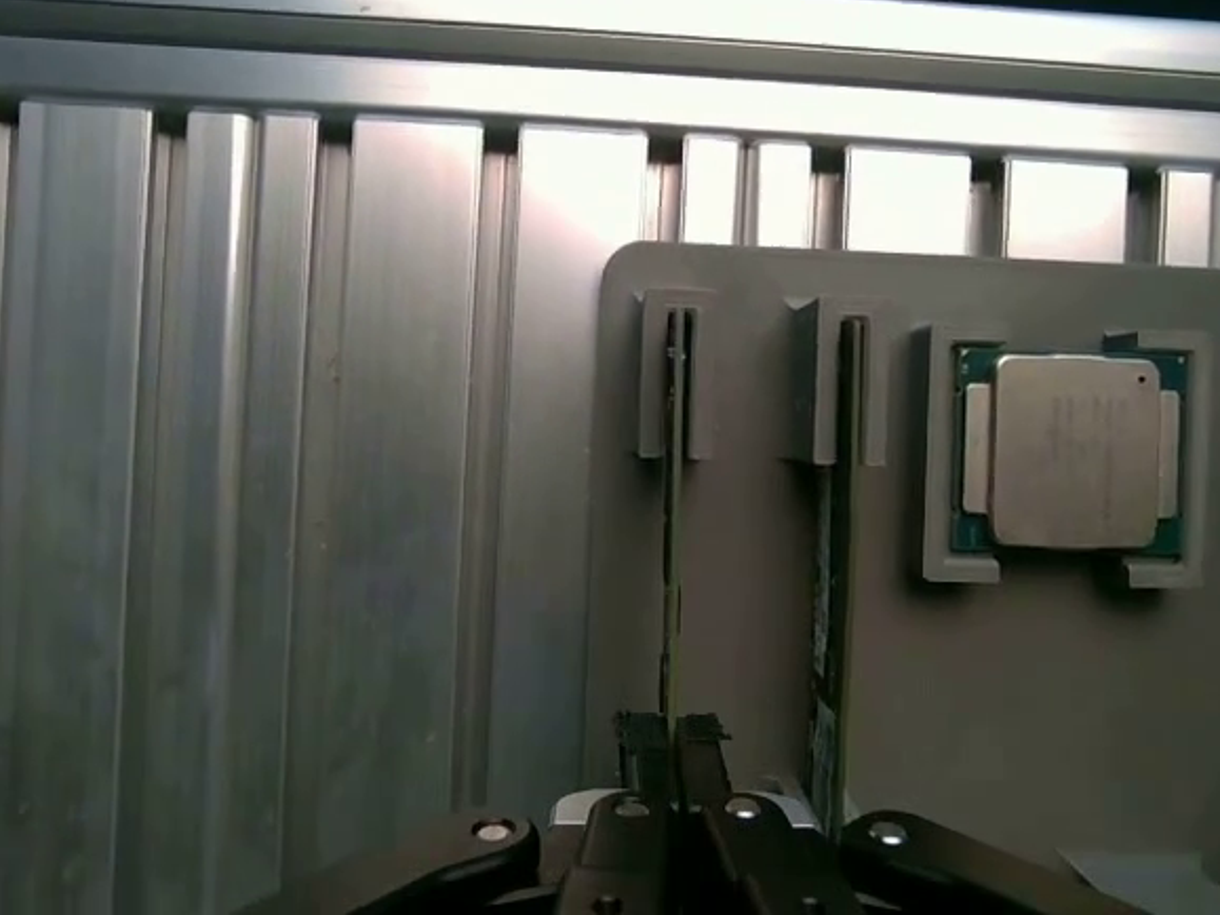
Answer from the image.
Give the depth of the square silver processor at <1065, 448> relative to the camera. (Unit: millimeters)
186mm

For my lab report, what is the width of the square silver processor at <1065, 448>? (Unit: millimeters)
39mm

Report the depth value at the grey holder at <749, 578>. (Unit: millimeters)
197mm

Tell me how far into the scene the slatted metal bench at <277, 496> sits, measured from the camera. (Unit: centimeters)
19.6cm

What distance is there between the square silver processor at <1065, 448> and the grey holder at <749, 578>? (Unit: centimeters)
7.8cm

